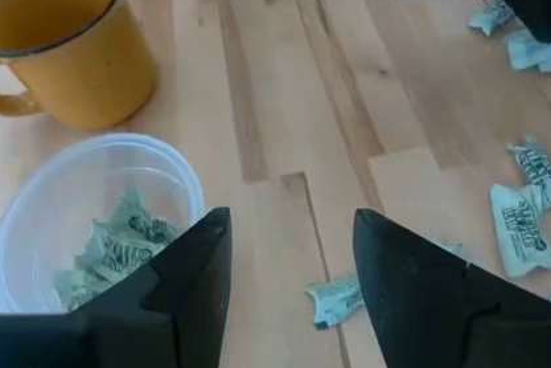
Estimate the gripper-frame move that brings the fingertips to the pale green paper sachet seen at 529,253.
14.3 cm to the right, 7.8 cm down, 10.8 cm forward.
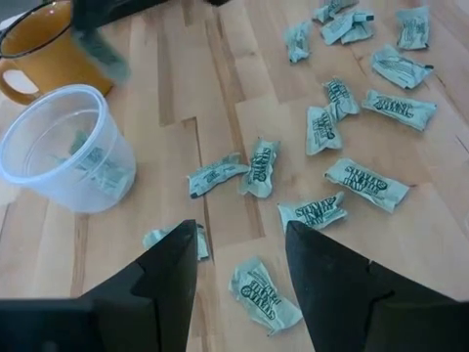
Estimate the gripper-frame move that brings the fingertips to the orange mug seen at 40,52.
19.8 cm to the left, 6.8 cm up, 26.8 cm forward.
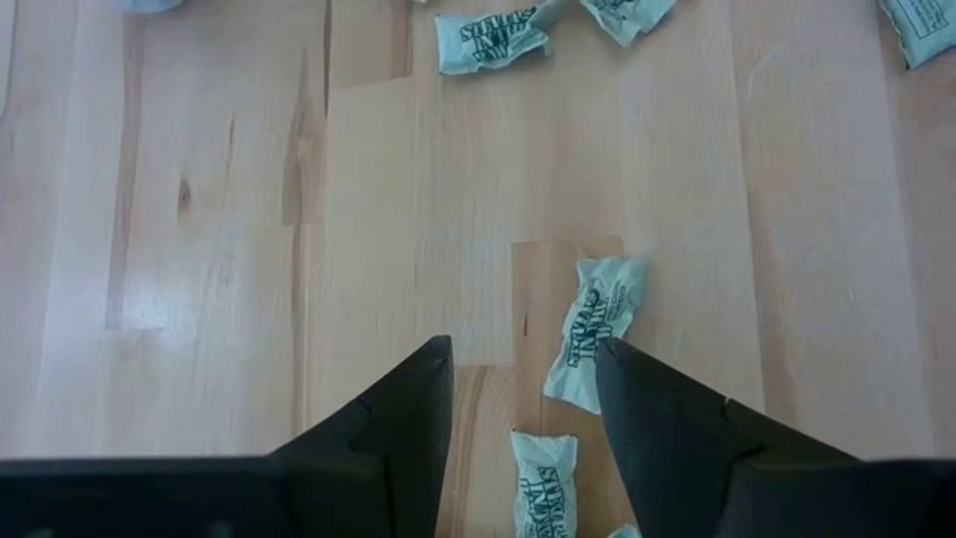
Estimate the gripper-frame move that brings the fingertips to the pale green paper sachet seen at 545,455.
1.3 cm to the right, 6.5 cm down, 4.4 cm forward.
